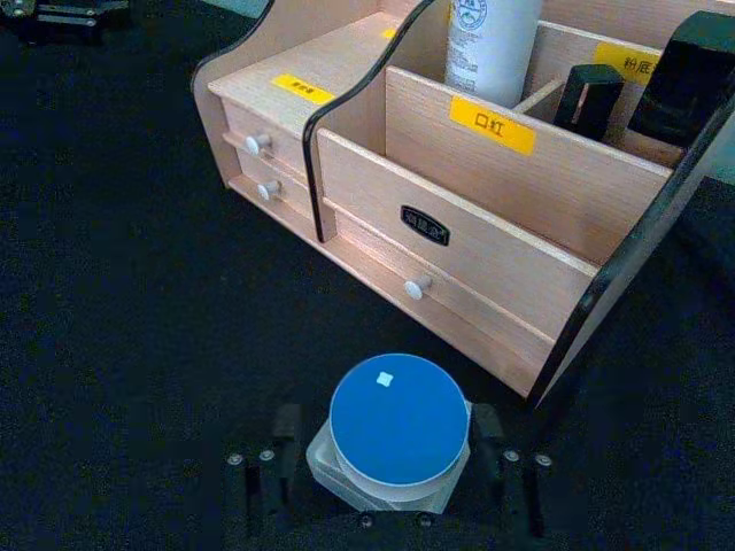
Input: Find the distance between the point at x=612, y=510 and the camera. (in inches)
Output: 7.9 inches
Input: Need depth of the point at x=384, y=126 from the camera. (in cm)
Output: 28.7 centimeters
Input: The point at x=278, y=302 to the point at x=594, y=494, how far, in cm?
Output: 19.7 centimeters
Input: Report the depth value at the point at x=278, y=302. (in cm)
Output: 28.5 centimeters
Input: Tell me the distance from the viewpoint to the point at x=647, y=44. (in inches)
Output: 10.1 inches
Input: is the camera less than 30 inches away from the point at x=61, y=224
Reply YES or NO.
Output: YES
